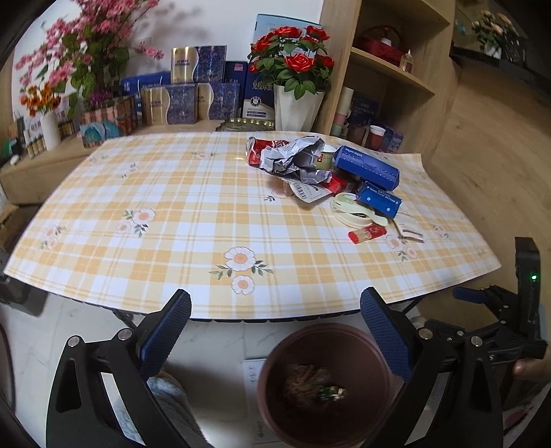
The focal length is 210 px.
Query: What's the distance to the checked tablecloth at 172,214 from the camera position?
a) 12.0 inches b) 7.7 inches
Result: a) 12.0 inches
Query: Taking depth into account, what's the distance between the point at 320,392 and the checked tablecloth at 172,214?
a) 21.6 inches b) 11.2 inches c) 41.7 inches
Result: a) 21.6 inches
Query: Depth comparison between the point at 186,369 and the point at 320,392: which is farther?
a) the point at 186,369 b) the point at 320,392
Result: a) the point at 186,369
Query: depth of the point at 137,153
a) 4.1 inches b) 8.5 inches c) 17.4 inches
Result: c) 17.4 inches
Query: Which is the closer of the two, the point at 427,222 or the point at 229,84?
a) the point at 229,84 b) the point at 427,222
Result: b) the point at 427,222
